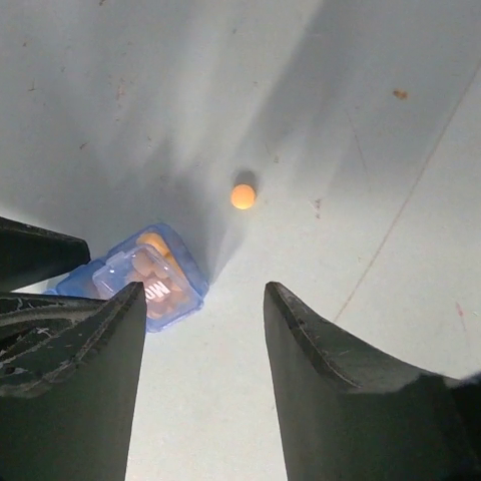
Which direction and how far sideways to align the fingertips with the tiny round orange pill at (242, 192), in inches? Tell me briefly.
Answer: From here, 0.6 in right.
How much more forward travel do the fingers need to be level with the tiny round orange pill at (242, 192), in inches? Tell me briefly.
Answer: The tiny round orange pill at (242, 192) is 1.9 in ahead.
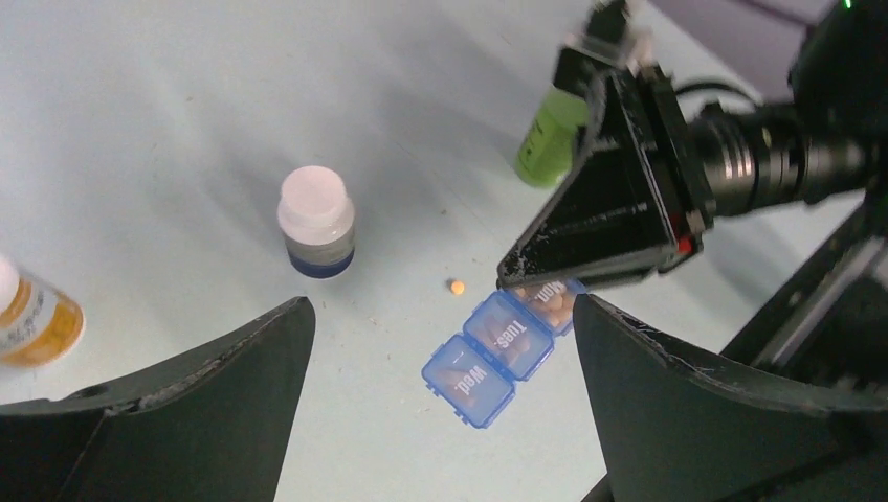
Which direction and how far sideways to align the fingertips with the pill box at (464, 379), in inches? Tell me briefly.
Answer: From here, 0.4 in right.
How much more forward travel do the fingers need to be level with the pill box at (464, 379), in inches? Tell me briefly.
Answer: The pill box at (464, 379) is 0.3 in ahead.
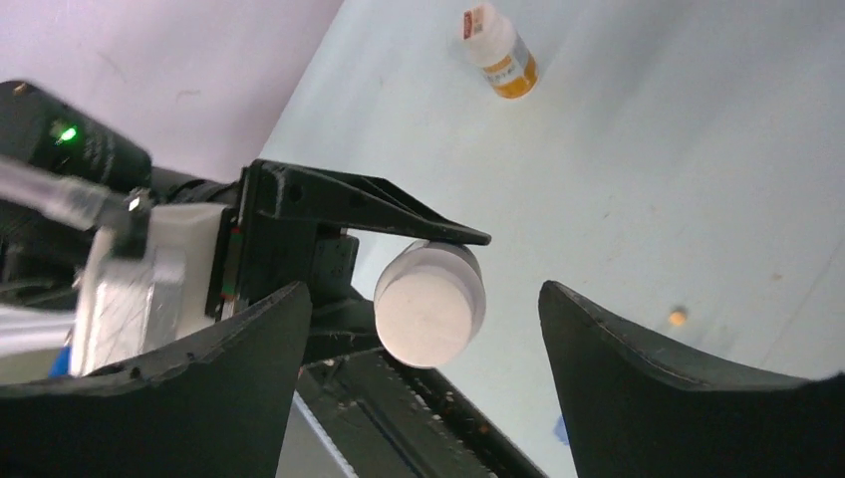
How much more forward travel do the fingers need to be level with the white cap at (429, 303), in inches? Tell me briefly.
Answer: The white cap at (429, 303) is 0.2 in ahead.
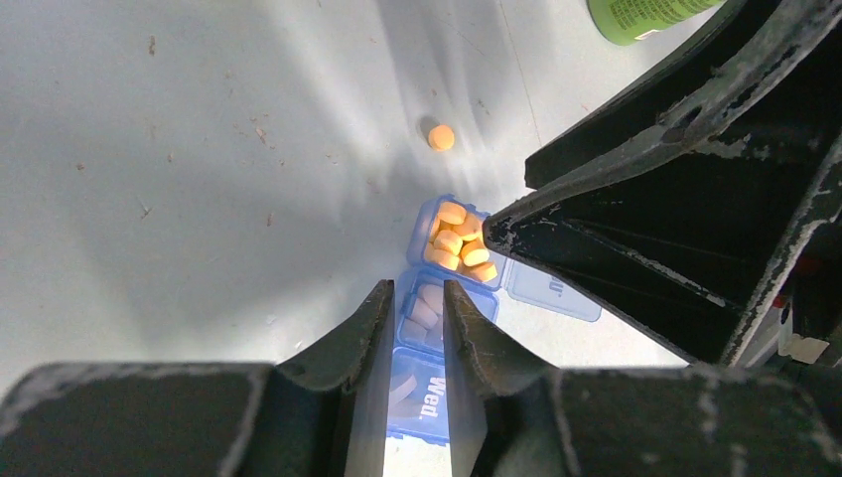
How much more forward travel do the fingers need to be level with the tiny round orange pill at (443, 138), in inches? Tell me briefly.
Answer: The tiny round orange pill at (443, 138) is 2.5 in ahead.
